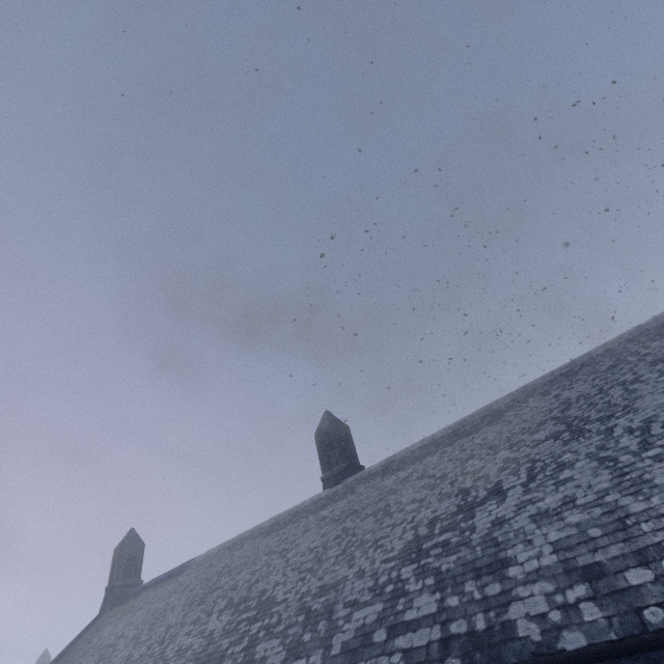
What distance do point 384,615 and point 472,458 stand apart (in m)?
5.44

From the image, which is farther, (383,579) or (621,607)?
(383,579)

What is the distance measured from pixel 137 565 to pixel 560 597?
2819 cm

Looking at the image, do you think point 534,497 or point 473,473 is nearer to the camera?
point 534,497

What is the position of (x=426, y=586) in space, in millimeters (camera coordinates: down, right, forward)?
(5736, 2138, 7477)

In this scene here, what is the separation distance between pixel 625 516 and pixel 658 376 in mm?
4737

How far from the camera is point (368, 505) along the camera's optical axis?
12797 millimetres

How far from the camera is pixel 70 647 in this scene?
19578 mm

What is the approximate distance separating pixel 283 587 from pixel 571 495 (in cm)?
946

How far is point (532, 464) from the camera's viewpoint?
884 cm

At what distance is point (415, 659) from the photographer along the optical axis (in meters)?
6.21

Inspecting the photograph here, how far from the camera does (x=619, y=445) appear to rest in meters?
7.51

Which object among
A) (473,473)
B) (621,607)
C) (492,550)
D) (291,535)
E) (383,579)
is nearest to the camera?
(621,607)

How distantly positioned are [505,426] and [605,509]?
5.09 m

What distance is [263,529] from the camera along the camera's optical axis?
1731 centimetres

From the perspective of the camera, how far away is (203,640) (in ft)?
37.1

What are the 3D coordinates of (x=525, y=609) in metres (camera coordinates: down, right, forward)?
(4.82, 3.36, 5.77)

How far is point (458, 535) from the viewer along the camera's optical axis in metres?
8.27

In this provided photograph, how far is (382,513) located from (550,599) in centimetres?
655

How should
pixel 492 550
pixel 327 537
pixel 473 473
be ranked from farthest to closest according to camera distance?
pixel 327 537 → pixel 473 473 → pixel 492 550

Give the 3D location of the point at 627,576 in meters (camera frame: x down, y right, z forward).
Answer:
(3.87, 4.67, 5.25)

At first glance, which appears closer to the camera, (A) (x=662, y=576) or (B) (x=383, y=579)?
(A) (x=662, y=576)

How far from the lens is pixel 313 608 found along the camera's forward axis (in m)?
9.36
